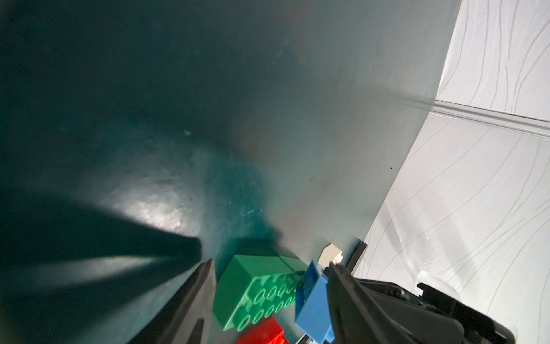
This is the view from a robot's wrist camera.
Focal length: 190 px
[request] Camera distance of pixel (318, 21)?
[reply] About 92 millimetres.
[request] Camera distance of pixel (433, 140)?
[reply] About 628 millimetres.
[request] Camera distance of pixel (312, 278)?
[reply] About 138 millimetres.
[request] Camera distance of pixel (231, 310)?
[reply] About 103 millimetres.
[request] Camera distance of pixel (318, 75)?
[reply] About 108 millimetres.
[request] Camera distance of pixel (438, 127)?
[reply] About 626 millimetres.
